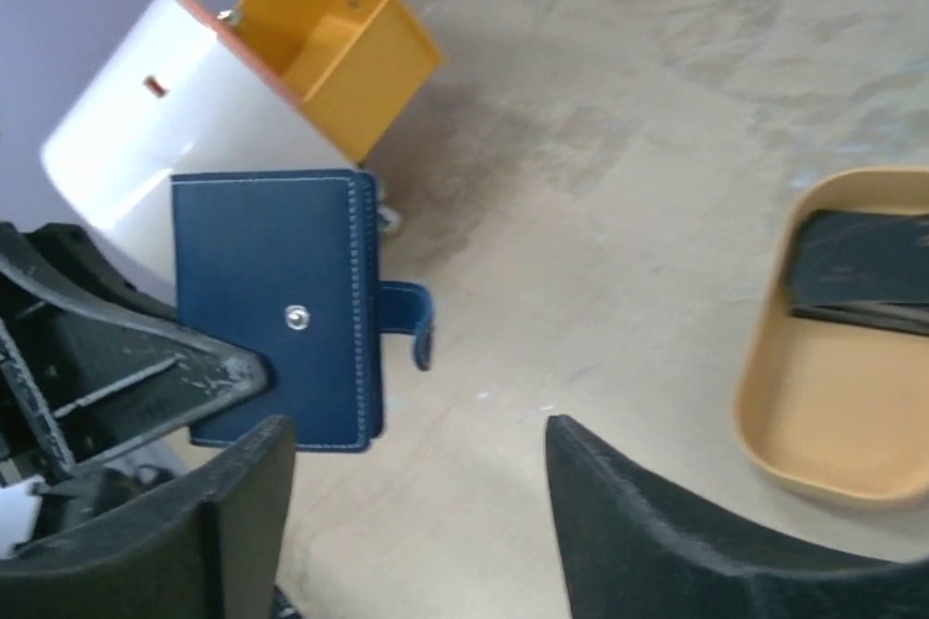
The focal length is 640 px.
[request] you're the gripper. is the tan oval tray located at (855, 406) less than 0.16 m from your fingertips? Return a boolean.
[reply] false
